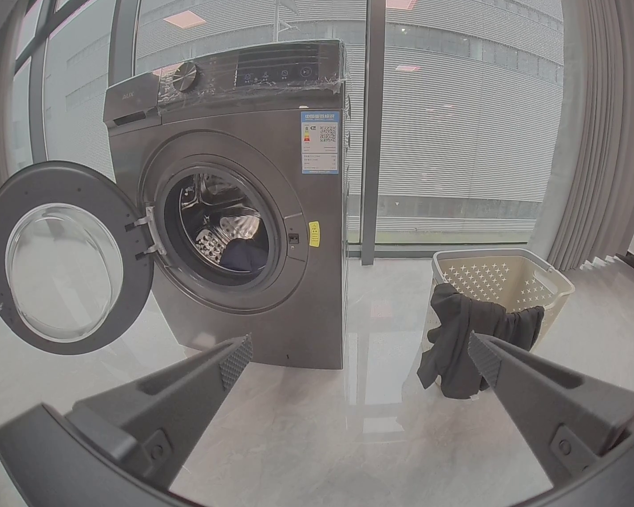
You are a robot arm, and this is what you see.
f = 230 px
Estimate the distance from the camera to the spot at pixel (365, 207). I need it in m. Digits only.
1.076
please estimate depth for the spot at pixel (219, 148)
I need it in m. Digits only.
0.415
Is the distance from the camera to the spot at pixel (521, 192) smaller than the distance from the camera to the spot at pixel (299, 125)?
No
